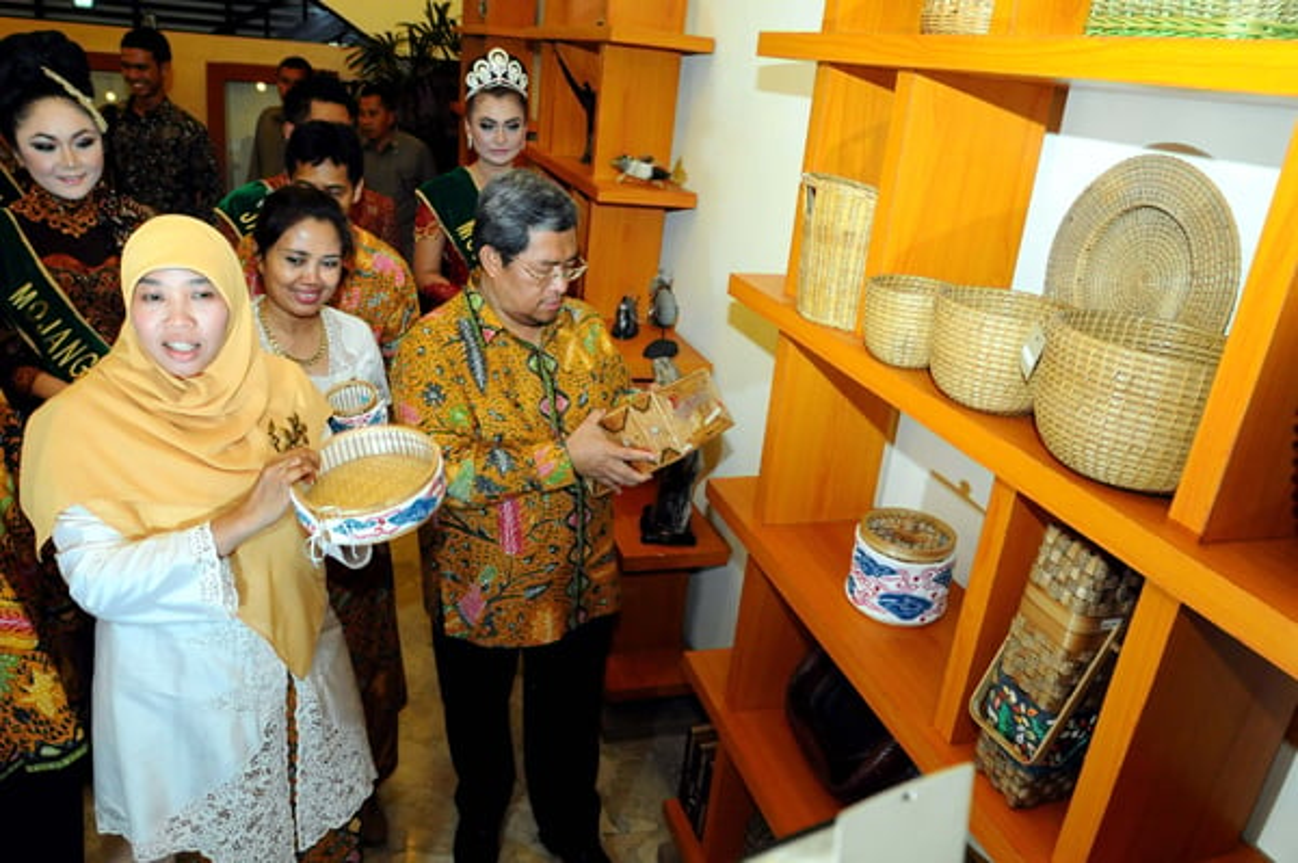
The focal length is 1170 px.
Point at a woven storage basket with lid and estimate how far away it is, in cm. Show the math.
Location: (1052, 671)
Edges: (1011, 805), (1091, 546)
Apparent size = √((1091 − 1011)² + (805 − 546)²) = 271 px
True size ≈ 41.1 cm
Depth = focal length × true size ÷ apparent size = 1170 × 41.1 ÷ 271 = 177.4 cm
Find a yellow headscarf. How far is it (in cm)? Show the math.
Location: (184, 442)
Edges: (124, 251), (301, 675)
Apparent size = √((301 − 124)² + (675 − 251)²) = 459 px
True size ≈ 88.1 cm
Depth = focal length × true size ÷ apparent size = 1170 × 88.1 ÷ 459 = 224.6 cm
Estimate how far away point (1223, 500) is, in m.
1.46
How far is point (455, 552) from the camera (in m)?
2.71
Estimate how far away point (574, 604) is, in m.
2.83
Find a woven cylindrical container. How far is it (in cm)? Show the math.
Location: (1123, 396)
Edges: (1045, 340), (1193, 442)
Apparent size = √((1193 − 1045)² + (442 − 340)²) = 180 px
True size ≈ 23.7 cm
Depth = focal length × true size ÷ apparent size = 1170 × 23.7 ÷ 180 = 154.1 cm
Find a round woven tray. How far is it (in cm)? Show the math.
Location: (1149, 245)
Edges: (1054, 239), (1238, 254)
Apparent size = √((1238 − 1054)² + (254 − 239)²) = 185 px
True size ≈ 29.8 cm
Depth = focal length × true size ÷ apparent size = 1170 × 29.8 ÷ 185 = 188.5 cm
